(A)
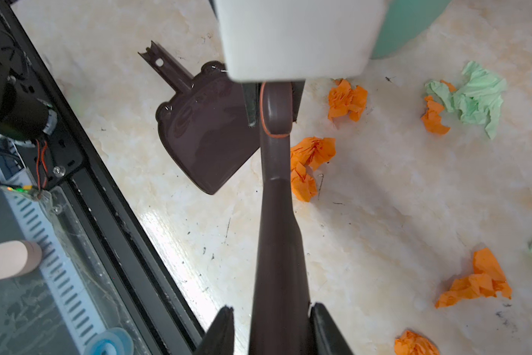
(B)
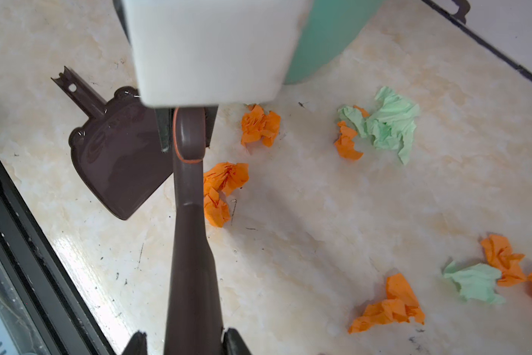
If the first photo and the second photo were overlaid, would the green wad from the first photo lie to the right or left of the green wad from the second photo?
right
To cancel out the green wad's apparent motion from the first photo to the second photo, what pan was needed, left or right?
left
